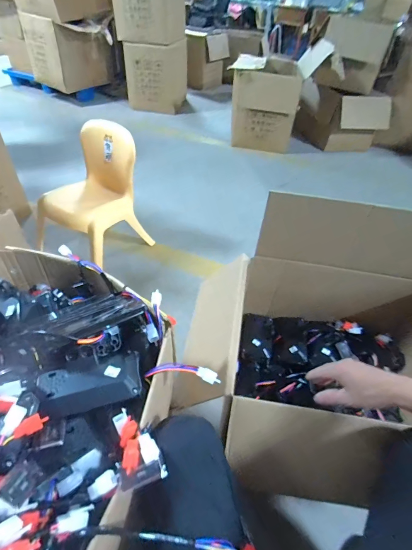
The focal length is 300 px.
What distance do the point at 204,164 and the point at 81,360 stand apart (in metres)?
1.64

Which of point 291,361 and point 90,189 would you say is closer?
point 291,361

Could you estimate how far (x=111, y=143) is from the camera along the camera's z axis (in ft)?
3.90

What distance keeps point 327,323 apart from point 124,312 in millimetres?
676

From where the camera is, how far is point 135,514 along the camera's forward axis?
1.308 ft

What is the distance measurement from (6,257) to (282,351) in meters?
0.74

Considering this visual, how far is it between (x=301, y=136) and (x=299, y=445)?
2.38 meters

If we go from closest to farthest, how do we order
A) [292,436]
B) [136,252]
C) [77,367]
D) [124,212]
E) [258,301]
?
[77,367]
[292,436]
[258,301]
[124,212]
[136,252]

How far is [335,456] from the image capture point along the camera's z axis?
58.3 centimetres

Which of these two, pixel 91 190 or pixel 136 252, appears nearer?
pixel 91 190

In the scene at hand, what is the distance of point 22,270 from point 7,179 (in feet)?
2.85

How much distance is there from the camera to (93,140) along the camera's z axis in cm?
120.5

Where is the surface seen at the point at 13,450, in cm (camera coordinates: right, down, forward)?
(-21.9, 20.0, 34.4)

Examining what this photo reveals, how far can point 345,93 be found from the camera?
187.9cm

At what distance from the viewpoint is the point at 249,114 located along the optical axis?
6.441 ft

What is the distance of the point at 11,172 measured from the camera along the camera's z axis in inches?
51.89

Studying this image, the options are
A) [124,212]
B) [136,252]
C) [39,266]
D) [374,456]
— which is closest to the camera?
[374,456]

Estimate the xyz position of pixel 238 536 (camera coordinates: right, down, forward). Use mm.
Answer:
(44, 354, 410)

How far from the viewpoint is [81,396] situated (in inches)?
17.02

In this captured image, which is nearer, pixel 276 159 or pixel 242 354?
pixel 242 354

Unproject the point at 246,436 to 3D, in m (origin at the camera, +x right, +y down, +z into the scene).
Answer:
(0.085, 0.340, 0.634)

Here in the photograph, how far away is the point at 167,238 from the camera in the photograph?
224.1cm

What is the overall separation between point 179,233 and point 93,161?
98.0cm
